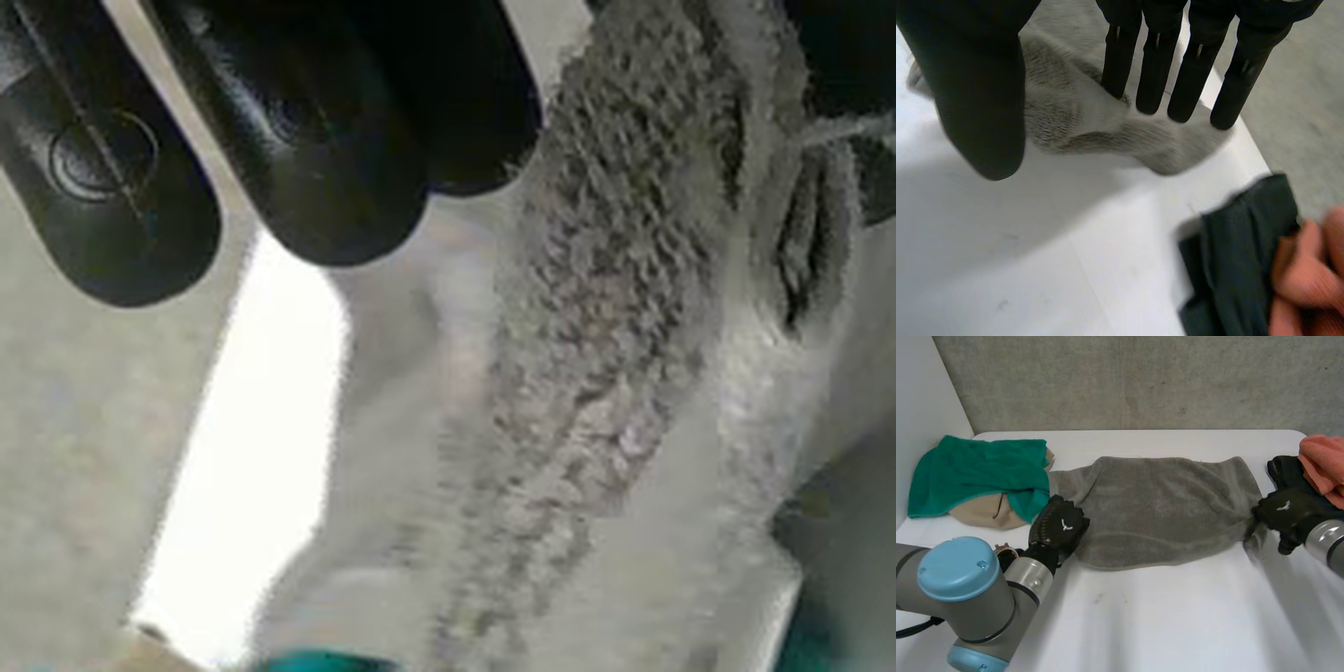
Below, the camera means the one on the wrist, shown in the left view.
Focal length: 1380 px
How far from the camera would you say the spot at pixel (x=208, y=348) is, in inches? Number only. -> 27.2
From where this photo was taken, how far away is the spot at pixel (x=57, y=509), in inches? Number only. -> 26.1
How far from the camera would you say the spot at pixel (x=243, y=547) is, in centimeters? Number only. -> 52.1
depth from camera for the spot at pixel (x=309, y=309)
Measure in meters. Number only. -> 0.553
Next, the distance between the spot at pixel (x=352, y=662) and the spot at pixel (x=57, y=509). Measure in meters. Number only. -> 0.396
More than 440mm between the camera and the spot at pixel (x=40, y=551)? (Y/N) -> Y
